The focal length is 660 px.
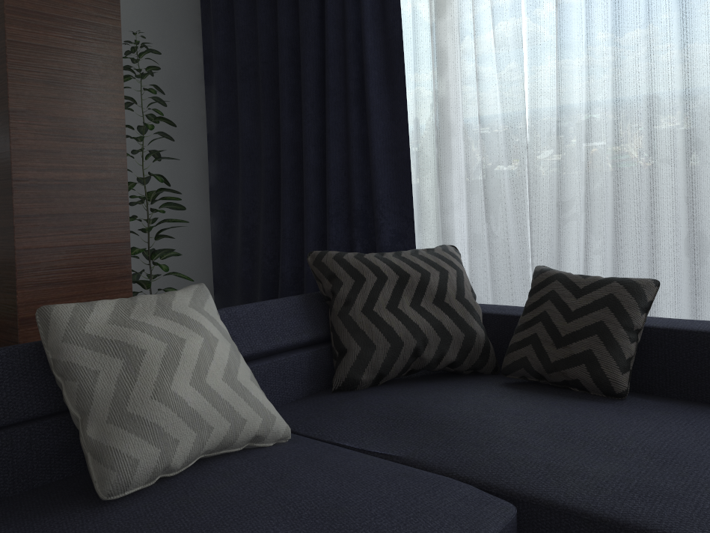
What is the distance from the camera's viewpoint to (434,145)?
323 centimetres

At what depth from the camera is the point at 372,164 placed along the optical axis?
332cm

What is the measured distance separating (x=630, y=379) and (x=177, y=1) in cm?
348

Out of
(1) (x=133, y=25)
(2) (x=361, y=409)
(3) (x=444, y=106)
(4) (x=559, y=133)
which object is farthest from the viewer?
(1) (x=133, y=25)

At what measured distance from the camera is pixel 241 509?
4.23 ft

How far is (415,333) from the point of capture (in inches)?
83.7

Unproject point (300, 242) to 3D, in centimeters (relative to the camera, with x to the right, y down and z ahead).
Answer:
(-31, -14, 380)

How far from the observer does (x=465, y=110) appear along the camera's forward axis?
9.97 feet

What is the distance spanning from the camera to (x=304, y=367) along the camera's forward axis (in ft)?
6.89

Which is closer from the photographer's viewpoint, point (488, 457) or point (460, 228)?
point (488, 457)

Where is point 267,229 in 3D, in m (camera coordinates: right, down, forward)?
(-0.52, -0.22, 3.90)

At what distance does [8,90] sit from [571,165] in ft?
7.21

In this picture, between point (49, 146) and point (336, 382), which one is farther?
point (49, 146)

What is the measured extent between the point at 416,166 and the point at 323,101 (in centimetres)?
71

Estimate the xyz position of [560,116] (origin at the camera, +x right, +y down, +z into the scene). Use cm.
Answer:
(85, -62, 269)

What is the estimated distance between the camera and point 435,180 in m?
3.25

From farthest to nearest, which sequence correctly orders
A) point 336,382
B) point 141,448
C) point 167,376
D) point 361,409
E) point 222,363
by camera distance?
point 336,382, point 361,409, point 222,363, point 167,376, point 141,448

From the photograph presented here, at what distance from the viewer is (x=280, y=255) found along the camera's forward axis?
380 centimetres

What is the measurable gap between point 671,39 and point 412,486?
2032mm

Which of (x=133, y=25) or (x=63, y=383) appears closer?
(x=63, y=383)

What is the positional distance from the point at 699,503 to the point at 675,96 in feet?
5.73

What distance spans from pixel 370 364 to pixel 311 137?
183cm

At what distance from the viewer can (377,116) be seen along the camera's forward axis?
3299mm
